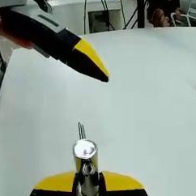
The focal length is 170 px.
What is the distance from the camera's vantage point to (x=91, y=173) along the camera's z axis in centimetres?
9.6

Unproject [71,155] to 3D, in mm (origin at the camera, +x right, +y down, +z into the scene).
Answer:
(-24, 55, 157)

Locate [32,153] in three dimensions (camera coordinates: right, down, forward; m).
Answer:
(-0.064, 0.056, 0.158)

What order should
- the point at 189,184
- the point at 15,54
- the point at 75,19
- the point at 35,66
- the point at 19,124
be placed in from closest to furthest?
the point at 189,184, the point at 19,124, the point at 35,66, the point at 15,54, the point at 75,19

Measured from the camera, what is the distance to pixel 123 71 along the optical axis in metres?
0.288

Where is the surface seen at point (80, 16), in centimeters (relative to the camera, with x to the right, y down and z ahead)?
(-17.8, -91.2, 176.9)

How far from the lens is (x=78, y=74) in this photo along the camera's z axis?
288 millimetres

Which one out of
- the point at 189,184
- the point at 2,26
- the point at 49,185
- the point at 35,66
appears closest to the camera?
the point at 49,185

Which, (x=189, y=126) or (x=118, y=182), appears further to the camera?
(x=189, y=126)

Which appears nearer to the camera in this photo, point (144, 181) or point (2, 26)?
point (144, 181)

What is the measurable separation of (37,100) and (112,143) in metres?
0.124

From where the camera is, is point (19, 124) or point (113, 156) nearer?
point (113, 156)

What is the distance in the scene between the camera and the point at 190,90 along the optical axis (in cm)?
23.7

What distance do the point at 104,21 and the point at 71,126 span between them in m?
2.403

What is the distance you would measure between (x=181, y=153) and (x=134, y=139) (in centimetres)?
5.1

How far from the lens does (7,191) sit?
0.120 metres

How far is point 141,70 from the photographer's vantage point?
291 millimetres

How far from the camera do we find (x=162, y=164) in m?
0.143

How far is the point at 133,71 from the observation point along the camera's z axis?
28.9 cm

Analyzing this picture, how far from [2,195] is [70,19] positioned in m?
1.951

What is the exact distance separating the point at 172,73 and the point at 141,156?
18.4 centimetres

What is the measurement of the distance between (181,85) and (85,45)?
170 millimetres

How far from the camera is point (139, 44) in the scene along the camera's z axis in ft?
1.320
